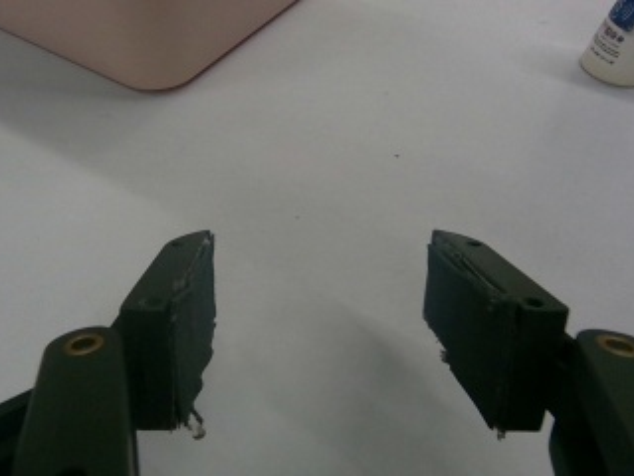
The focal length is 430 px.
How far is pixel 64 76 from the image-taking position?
0.597 feet

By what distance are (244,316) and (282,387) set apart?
0.02 m

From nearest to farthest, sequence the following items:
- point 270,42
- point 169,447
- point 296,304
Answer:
point 169,447 → point 296,304 → point 270,42

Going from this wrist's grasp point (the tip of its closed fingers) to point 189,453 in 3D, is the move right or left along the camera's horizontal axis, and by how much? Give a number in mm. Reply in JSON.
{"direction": "left", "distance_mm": 32}

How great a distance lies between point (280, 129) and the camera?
175 mm

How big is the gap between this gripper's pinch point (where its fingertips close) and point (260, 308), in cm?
2.7

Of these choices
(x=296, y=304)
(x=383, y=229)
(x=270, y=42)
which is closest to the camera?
(x=296, y=304)

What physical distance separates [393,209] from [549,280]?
2.16 inches

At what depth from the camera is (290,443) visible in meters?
0.11

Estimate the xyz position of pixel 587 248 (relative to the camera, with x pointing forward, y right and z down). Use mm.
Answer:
(154, 92, 4)

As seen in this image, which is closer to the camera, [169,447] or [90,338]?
[90,338]

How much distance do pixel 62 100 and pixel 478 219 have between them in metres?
0.17

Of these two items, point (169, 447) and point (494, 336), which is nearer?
point (494, 336)

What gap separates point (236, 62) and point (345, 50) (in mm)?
54

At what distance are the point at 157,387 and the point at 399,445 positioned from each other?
69 millimetres

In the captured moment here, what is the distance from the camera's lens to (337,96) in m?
0.19

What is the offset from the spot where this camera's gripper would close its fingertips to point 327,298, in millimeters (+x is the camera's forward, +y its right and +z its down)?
(19, 3, 12)

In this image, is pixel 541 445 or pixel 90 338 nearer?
pixel 90 338

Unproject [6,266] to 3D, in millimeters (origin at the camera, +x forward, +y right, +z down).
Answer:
(126, -96, 9)

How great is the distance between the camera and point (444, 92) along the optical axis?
200mm

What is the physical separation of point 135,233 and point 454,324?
103 millimetres

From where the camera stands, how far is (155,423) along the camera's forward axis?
0.07m

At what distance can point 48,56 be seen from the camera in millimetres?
189

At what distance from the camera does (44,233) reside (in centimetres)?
13.4

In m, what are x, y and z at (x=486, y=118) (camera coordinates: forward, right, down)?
(0.192, 0.073, -0.052)

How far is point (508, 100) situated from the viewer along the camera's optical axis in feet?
0.66

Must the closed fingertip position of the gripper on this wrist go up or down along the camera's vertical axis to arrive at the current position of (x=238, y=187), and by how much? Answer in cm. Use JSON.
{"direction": "up", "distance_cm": 2.5}
